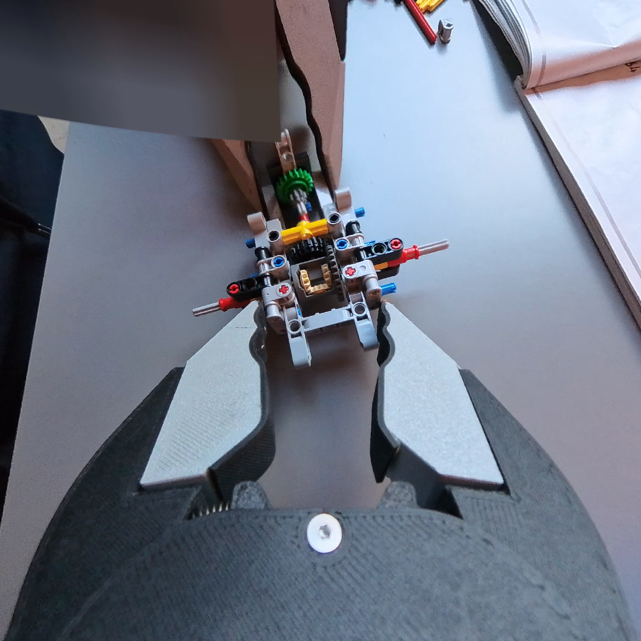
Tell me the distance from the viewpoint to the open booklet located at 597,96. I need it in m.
Estimated at 0.192 m.

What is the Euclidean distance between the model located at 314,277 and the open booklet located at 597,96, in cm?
Somewhere around 22.1 cm.

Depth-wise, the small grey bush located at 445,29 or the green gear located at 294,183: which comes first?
the green gear

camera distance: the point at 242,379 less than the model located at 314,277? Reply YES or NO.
YES

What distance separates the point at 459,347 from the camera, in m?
Depth: 0.158 m.

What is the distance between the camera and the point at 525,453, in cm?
6.6 cm or so.

